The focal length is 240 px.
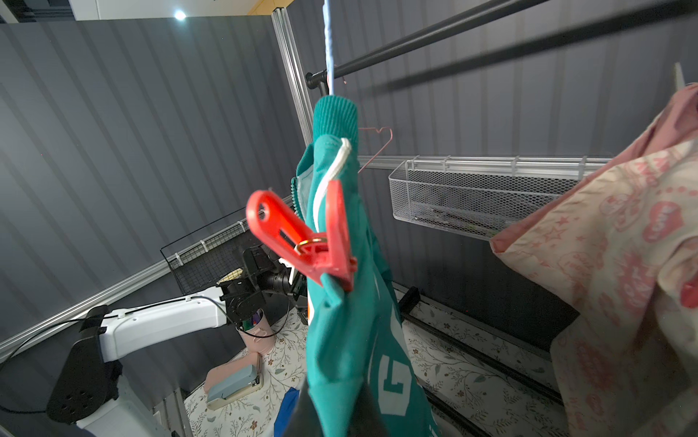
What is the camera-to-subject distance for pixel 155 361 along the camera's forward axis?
0.723m

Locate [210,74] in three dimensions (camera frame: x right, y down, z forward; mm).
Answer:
(-366, -374, 703)

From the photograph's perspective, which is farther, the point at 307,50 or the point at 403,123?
the point at 307,50

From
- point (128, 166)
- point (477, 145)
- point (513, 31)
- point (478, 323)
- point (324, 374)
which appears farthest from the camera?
point (478, 323)

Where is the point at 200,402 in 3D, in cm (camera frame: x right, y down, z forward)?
(-40.1, 51.2, 71.5)

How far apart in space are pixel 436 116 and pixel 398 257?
491 millimetres

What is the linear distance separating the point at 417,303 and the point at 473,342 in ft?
0.640

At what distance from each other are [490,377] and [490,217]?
1.240 ft

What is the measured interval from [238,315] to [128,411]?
0.713 feet

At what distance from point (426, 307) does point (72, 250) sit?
97.3cm

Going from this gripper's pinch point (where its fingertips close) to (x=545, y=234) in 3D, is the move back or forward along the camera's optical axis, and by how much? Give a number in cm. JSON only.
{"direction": "forward", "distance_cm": 19.4}

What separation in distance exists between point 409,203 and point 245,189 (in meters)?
0.537

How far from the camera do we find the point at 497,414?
529 mm

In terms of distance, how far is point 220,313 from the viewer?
0.464 m

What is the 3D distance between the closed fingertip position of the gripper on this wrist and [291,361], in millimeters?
782

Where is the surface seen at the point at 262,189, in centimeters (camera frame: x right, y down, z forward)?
(-26.6, -8.1, 86.0)

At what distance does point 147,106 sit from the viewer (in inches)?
24.53

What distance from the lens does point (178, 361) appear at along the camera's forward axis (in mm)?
765

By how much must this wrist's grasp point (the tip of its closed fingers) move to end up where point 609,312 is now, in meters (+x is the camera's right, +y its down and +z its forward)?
(0.284, 0.045, 0.161)

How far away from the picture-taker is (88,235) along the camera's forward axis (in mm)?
591

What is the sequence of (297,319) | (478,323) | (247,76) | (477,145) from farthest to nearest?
(297,319)
(247,76)
(478,323)
(477,145)

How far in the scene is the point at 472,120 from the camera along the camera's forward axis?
1.739 ft

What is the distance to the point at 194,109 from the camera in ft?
2.265

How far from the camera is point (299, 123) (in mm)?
913

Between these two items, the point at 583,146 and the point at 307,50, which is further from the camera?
the point at 307,50

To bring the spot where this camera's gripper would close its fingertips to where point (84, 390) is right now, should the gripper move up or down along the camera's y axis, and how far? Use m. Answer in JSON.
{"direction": "down", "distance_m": 0.192}

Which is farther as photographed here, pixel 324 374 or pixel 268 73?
pixel 268 73
